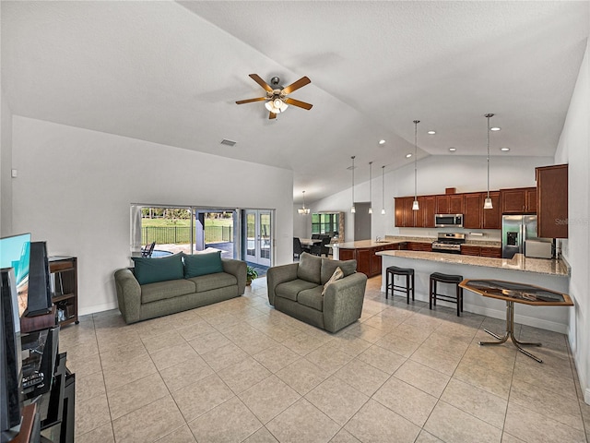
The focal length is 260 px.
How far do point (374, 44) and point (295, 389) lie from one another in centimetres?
317

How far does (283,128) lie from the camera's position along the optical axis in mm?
4824

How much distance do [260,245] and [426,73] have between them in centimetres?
523

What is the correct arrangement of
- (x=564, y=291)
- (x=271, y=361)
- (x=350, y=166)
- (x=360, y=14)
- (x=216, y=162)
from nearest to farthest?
(x=360, y=14) → (x=271, y=361) → (x=564, y=291) → (x=216, y=162) → (x=350, y=166)

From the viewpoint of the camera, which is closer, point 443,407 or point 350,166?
point 443,407

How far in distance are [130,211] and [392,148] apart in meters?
6.02

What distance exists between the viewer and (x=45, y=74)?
285cm

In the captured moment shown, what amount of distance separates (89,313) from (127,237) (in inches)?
49.8

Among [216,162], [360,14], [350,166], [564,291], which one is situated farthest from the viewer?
[350,166]

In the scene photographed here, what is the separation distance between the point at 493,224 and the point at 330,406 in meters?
6.82

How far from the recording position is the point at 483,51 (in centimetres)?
223

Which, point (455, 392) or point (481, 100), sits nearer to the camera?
point (455, 392)

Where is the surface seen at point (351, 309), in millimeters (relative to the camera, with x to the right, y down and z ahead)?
(780, 1211, 3609)

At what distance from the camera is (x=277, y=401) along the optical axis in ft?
7.18

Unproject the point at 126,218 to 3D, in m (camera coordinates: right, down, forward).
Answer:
(-2.86, -0.05, 4.46)

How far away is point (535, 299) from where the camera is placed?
8.89 ft

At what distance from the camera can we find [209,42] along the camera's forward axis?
2771 millimetres

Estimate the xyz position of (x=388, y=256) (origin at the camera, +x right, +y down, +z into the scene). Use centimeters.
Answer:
(185, 68, 519)

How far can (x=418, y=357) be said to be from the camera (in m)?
2.84

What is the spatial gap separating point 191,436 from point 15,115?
4443 millimetres

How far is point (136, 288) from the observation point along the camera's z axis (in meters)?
3.68

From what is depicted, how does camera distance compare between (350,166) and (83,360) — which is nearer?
(83,360)

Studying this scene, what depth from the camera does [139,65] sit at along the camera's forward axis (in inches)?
114
